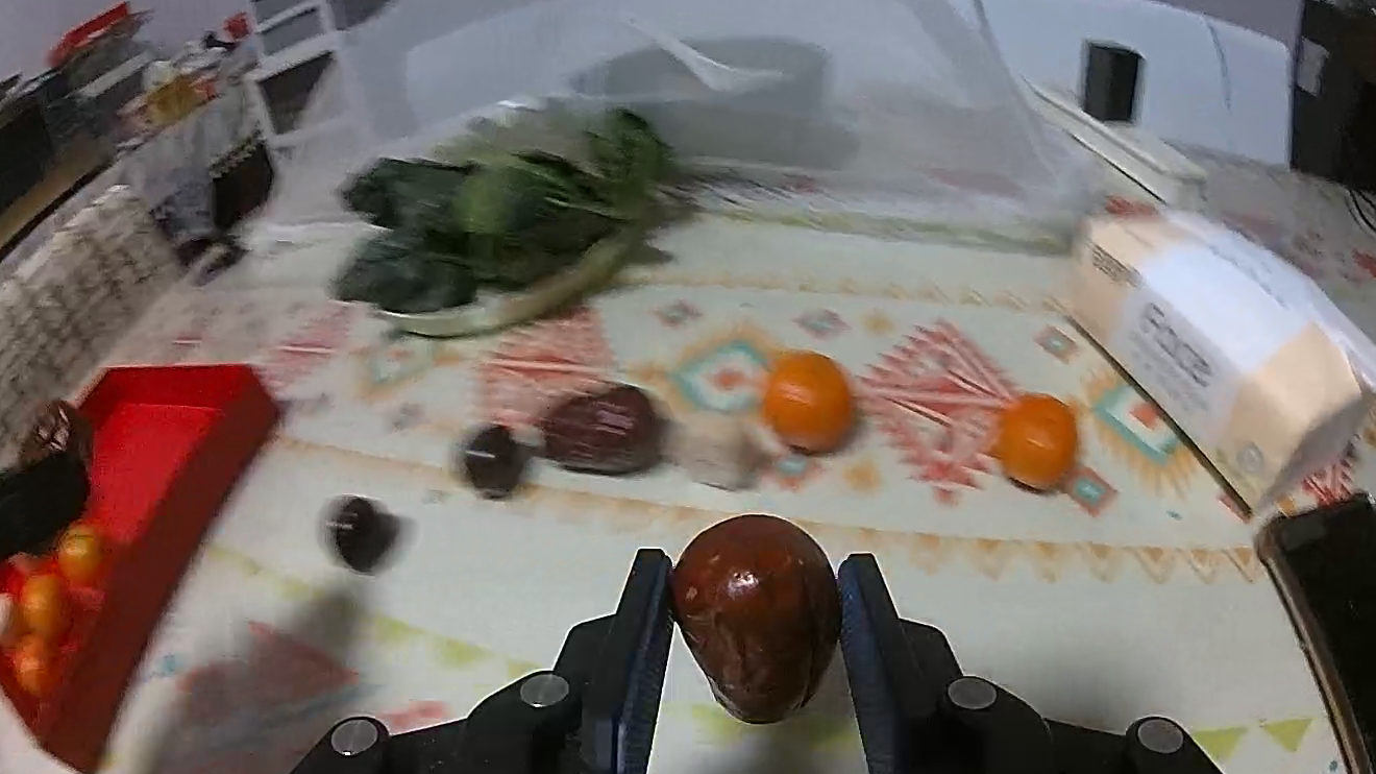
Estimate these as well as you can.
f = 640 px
Which object has less sideways clearance from the picture's right border, the soft paper-wrapped tissue pack or the orange at (808, 395)?
The soft paper-wrapped tissue pack

Which of the orange at (808, 395) or the soft paper-wrapped tissue pack would a right-to-left scan of the image pass over first?
The soft paper-wrapped tissue pack

